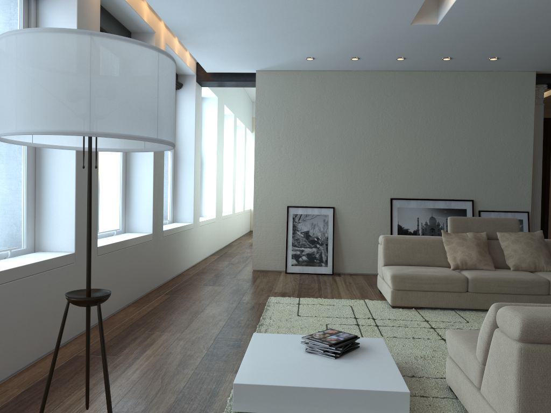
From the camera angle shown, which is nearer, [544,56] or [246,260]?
[544,56]

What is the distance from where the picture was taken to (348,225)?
7064 millimetres

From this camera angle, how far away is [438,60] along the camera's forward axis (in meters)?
6.39

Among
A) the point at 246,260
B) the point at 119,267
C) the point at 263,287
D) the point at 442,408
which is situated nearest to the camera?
the point at 442,408

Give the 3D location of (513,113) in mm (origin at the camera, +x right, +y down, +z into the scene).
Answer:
(3419, -1333, 6852)

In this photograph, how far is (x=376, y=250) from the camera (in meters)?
7.04

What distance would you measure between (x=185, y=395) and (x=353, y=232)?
4687mm

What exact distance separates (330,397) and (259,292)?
10.5 feet

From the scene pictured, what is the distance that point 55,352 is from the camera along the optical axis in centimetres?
197

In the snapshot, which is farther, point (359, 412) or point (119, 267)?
point (119, 267)

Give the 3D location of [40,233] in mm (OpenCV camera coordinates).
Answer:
(-1847, 209, 3744)

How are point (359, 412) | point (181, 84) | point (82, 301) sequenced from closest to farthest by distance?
point (82, 301) → point (359, 412) → point (181, 84)

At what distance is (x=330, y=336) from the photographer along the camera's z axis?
10.0ft

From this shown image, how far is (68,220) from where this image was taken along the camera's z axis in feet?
12.2

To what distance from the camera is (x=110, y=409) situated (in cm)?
192

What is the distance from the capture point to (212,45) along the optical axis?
19.6 feet

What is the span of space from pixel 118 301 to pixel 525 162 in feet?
19.0

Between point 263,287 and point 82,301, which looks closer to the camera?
point 82,301

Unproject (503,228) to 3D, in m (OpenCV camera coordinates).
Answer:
(2.60, 0.25, 5.45)

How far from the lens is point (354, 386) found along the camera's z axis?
2456 millimetres

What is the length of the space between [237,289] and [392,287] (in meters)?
1.89

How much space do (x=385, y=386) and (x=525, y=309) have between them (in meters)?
0.82

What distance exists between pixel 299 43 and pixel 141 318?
365cm
